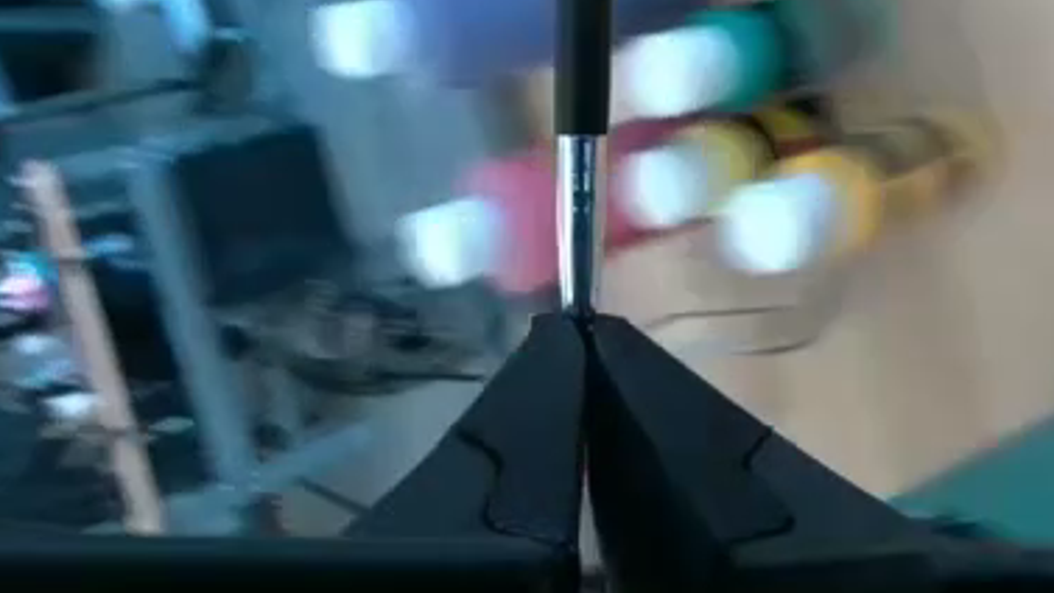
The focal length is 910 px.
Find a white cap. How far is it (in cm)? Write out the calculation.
Pixel: (448, 236)
Opposite edges: (440, 204), (466, 281)
Span in pixels = sqrt((466 - 440)^2 + (281 - 204)^2) = 81 px
True span ≈ 2.8 cm
Distance from the camera = focal length * true span / span in pixels = 910 * 2.8 / 81 = 31.5 cm
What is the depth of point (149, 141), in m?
2.964
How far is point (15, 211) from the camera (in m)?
3.159
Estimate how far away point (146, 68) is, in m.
3.365
